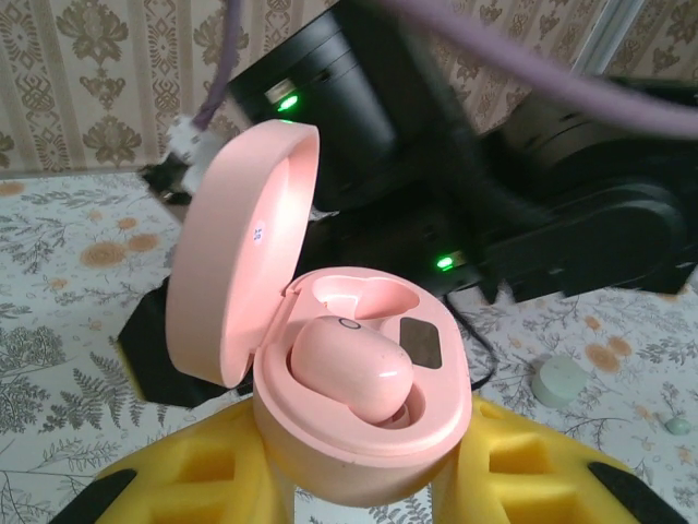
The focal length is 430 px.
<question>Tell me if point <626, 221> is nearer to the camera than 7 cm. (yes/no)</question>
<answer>No</answer>
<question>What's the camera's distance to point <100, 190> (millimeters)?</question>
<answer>518 mm from the camera.</answer>
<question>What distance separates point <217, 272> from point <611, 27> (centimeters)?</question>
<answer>Roughly 99 cm.</answer>
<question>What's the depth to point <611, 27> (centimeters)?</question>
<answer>Around 79 cm.</answer>
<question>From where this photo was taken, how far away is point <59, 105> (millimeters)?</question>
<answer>Its depth is about 509 mm.</answer>
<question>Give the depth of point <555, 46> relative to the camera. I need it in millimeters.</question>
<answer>About 792 mm.</answer>
